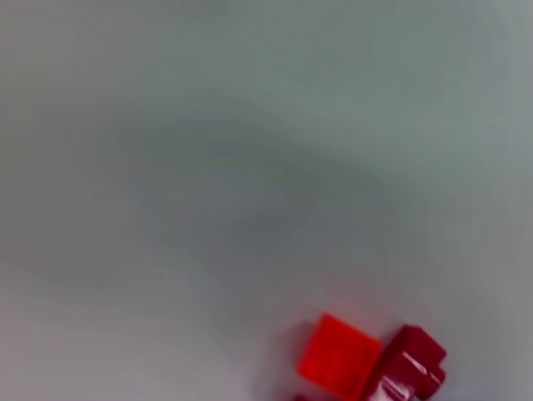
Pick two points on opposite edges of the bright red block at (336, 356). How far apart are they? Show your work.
True size ≈ 1.6 cm
Edges: (309, 343), (369, 373)
Size in the image = √((369 − 309)² + (373 − 343)²) = 67 px
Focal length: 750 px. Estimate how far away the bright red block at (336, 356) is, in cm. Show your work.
Distance from the camera = focal length × true size ÷ size in the image = 750 × 1.6 ÷ 67 = 17.9 cm
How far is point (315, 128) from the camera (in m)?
0.204
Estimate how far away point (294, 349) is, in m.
0.191
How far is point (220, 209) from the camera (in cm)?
19.9
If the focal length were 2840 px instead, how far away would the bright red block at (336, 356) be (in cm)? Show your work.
Distance from the camera = focal length × true size ÷ size in the image = 2840 × 1.6 ÷ 67 = 67.8 cm
